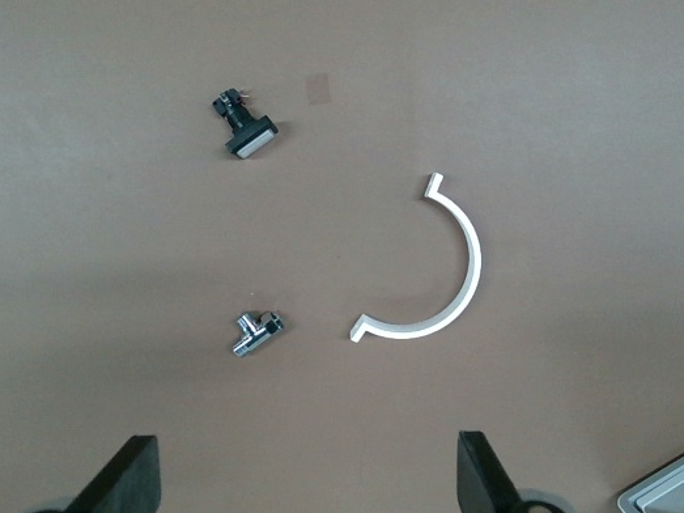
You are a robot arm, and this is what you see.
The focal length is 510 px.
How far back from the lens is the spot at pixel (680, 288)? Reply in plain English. Estimated at 21.4 in.
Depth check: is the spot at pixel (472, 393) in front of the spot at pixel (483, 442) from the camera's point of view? No.
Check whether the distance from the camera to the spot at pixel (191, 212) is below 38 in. Yes.
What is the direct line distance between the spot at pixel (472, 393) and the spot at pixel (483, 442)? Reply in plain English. Approximately 17.4 in.
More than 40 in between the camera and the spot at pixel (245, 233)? No.
